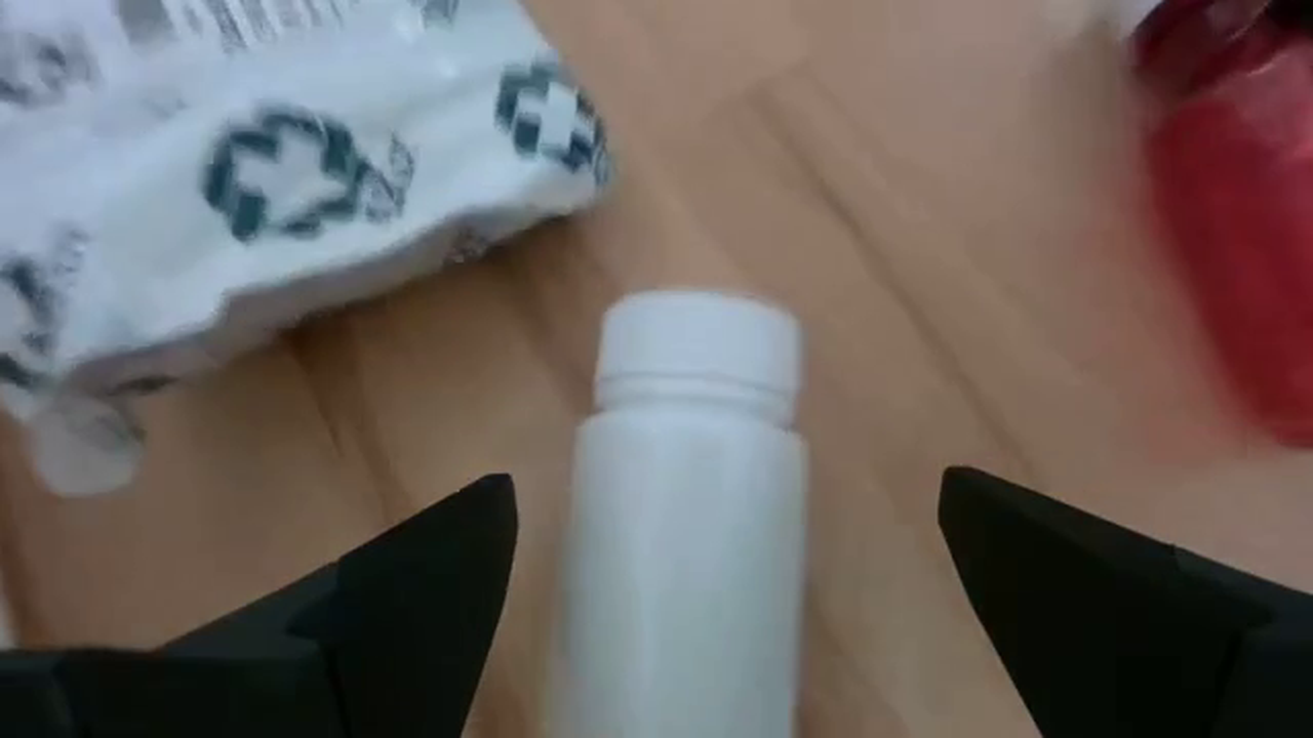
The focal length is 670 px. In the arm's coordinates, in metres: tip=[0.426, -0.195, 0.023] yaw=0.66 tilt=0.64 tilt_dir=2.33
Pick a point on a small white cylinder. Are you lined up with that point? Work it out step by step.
Small white cylinder: at (688, 515)
Going straight down, the gripper lands at: (723, 490)
Offset right in the picture ≈ -0.006 m
Offset up in the picture ≈ -0.006 m
Picture right, in the arm's axes = (cos(yaw), sin(yaw)) = (cos(0.66), sin(0.66)) = (0.790, 0.613)
Picture up, in the arm's axes = (-sin(yaw), cos(yaw)) = (-0.613, 0.790)
Move = offset right · picture right + offset up · picture up = -0.006 · (0.790, 0.613) + (-0.006) · (-0.613, 0.790) = (-0.001, -0.008) m
New position = tip + move = (0.426, -0.195) + (-0.001, -0.008) = (0.425, -0.203) m
Length of the move = √((-0.001)² + (-0.008)²) = 0.008 m
Lined up (within 0.02 m)? 0.008 < 0.02, so yes
